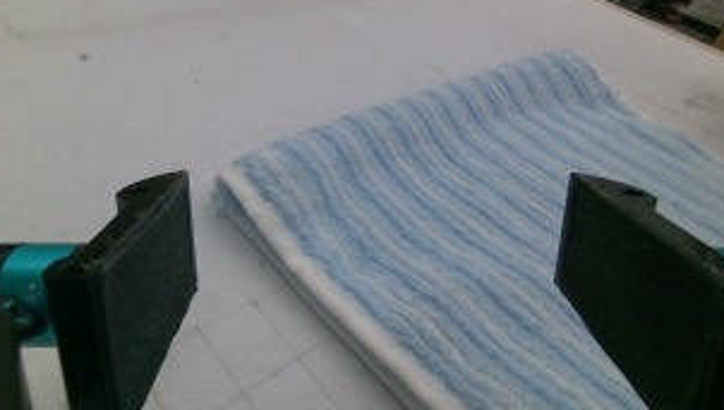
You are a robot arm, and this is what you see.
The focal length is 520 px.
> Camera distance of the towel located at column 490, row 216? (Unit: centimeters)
23.0
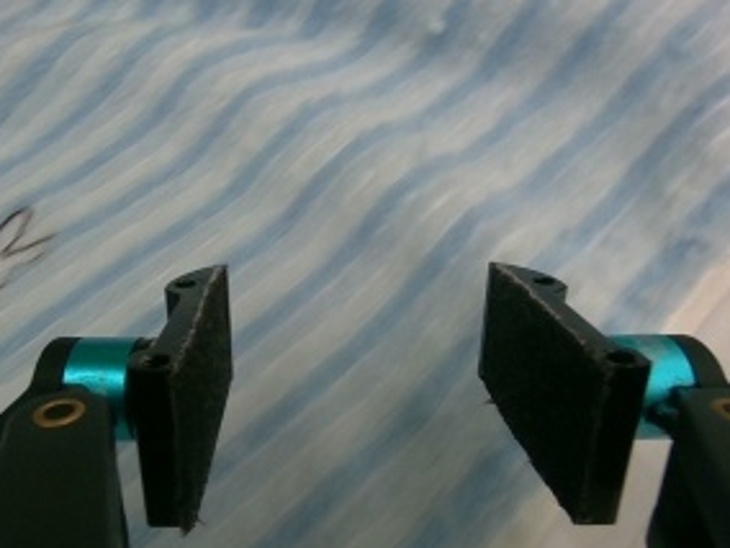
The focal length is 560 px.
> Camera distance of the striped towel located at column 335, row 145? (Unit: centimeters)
15.9
